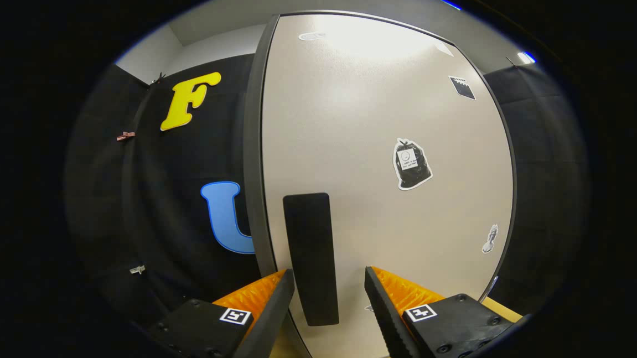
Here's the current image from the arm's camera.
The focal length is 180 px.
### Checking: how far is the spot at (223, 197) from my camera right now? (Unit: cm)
approx. 53.7 cm

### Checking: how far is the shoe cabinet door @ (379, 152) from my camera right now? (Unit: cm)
approx. 16.8 cm

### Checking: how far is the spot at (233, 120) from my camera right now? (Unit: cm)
approx. 58.1 cm

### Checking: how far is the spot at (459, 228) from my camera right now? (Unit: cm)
approx. 16.9 cm

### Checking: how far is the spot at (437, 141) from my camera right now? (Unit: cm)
approx. 17.3 cm

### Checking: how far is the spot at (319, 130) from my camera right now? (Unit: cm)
approx. 16.7 cm

